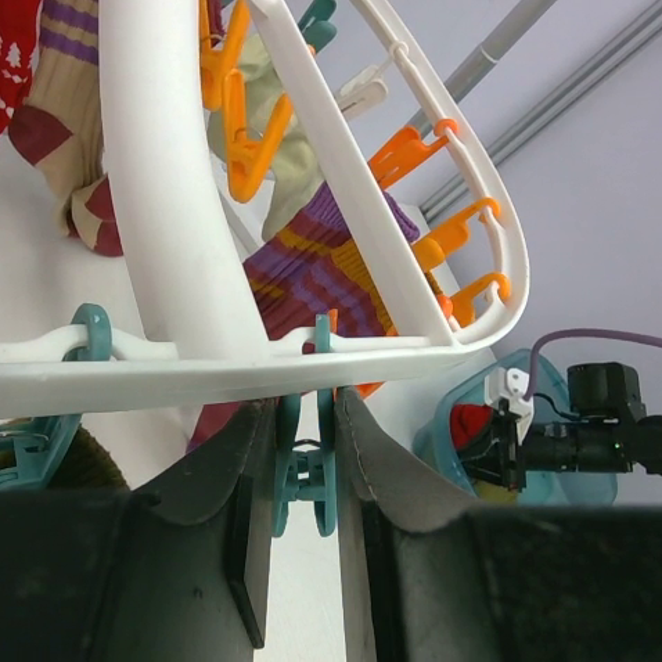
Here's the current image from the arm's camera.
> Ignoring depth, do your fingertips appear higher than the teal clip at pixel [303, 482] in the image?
yes
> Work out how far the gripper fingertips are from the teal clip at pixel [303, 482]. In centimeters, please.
2.3
